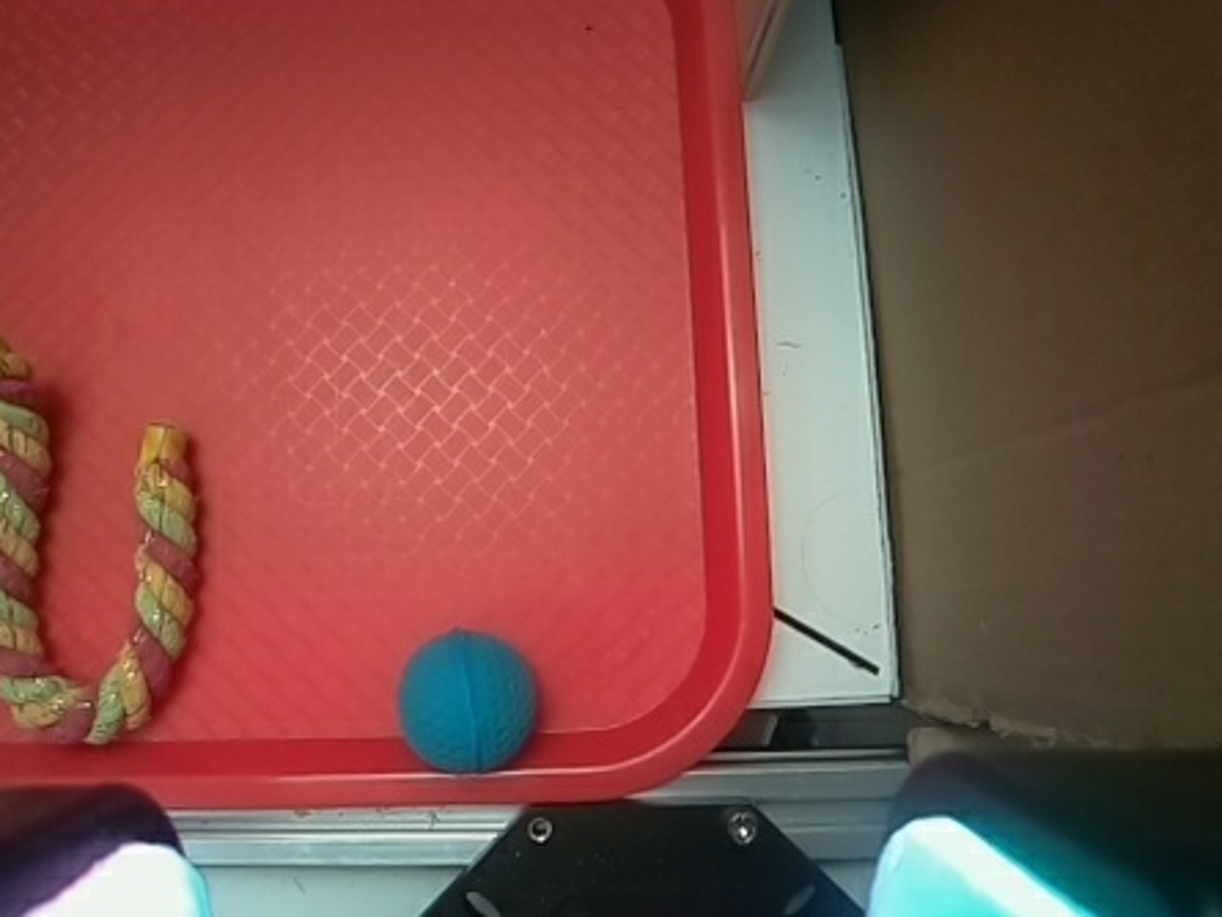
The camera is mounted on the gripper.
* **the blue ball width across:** 1.6 in
